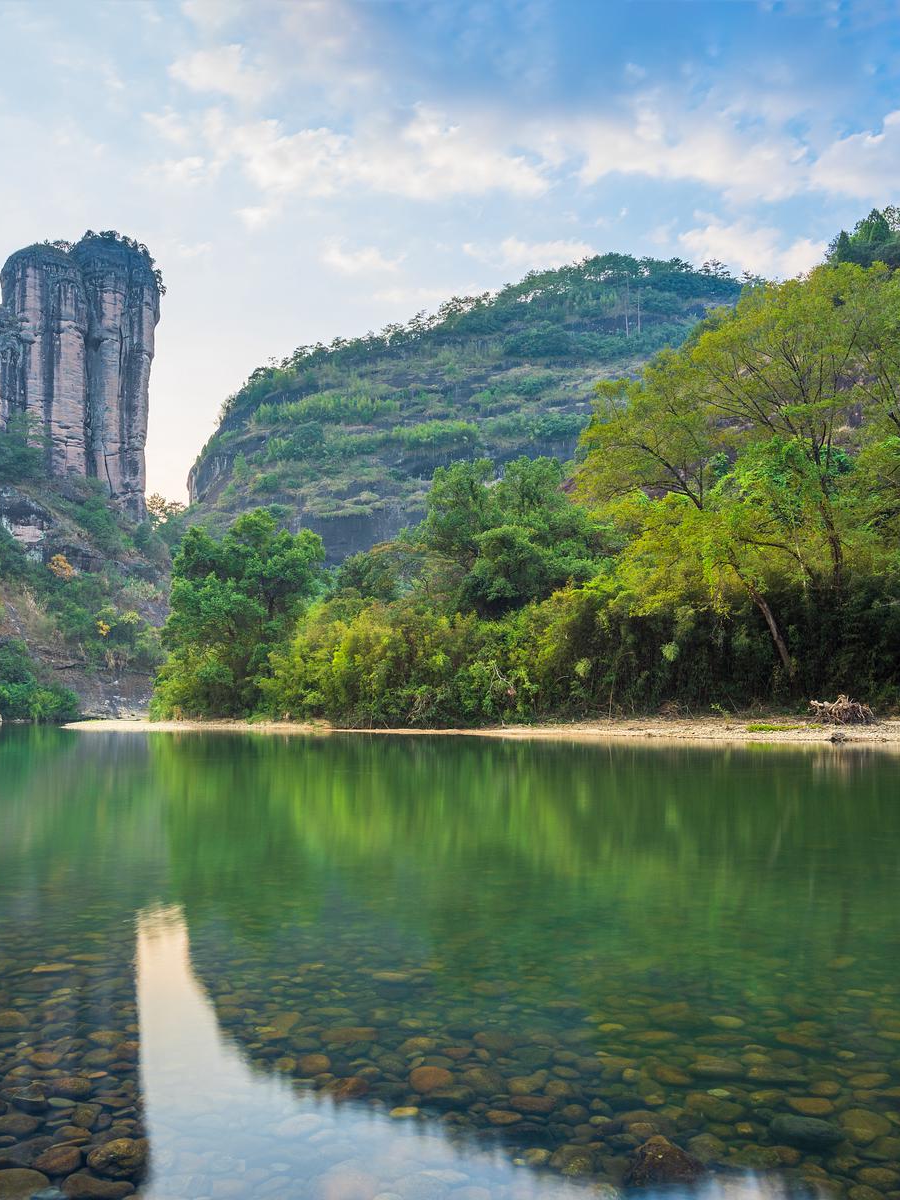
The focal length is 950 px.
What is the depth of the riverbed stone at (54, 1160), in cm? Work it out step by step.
Edge pixels: (32, 1166), (83, 1156)
Actual size ~ 13.3 cm
Apparent size = sqrt((83 - 32)**2 + (1166 - 1156)**2) = 52 px
Distance = focal length * actual size / apparent size = 950 * 13.3 / 52 = 243.0 cm
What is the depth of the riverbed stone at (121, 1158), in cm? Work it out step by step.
Edge pixels: (86, 1158), (147, 1158)
Actual size ~ 15.6 cm
Apparent size = 147 - 86 = 61 px
Distance = focal length * actual size / apparent size = 950 * 15.6 / 61 = 243.0 cm
